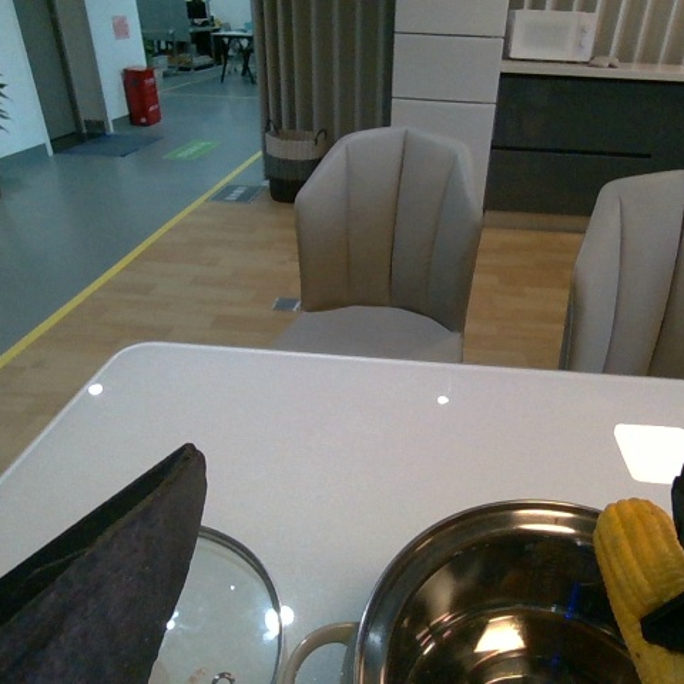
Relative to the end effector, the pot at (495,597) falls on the right.
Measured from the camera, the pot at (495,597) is 380 mm away.
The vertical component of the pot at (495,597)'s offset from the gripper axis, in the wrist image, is 265 mm down.
